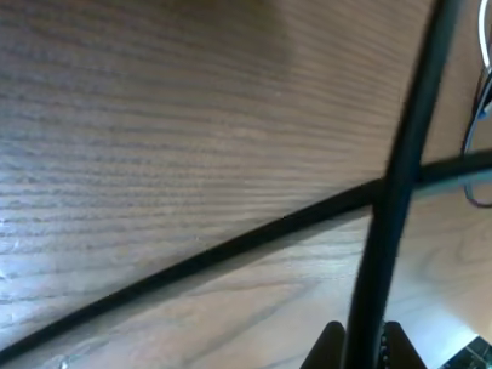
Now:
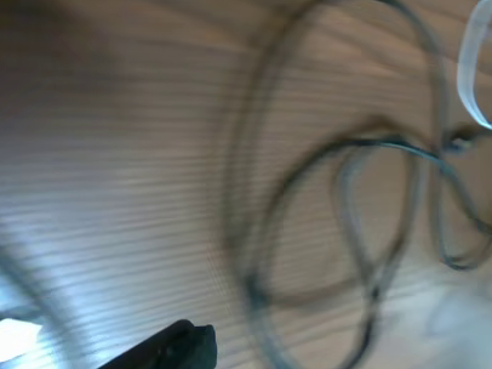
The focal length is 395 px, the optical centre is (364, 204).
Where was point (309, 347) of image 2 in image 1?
[189, 299]
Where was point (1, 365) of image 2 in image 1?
out of view
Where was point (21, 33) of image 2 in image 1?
out of view
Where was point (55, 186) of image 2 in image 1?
out of view
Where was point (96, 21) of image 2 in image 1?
out of view
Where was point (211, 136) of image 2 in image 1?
out of view
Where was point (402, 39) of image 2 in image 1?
out of view
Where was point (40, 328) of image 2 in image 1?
out of view
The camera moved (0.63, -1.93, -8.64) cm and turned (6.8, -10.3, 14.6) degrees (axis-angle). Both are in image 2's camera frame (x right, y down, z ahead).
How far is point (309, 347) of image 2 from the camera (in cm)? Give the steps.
In image 1: (189, 299)
Lens distortion: small
Corrected for the turn = (189, 299) rotated by (-6.8, 10.3, -14.6) degrees = (297, 375)
Shift in y = 375 - 347 = 28 px
Pixels from centre = 375 - 204 = 171 px
Depth = (focal length · move down - pixels from centre · move ahead) / shift = (395 · (-1.93) - 171 · (-8.64)) / 28 = (-762.35 - (-1477.44)) / 28 = 715.09 / 28 = 25.5 cm
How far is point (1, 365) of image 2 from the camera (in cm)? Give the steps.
In image 1: out of view, so can't triangulate
Depth ≈ 14.3 cm
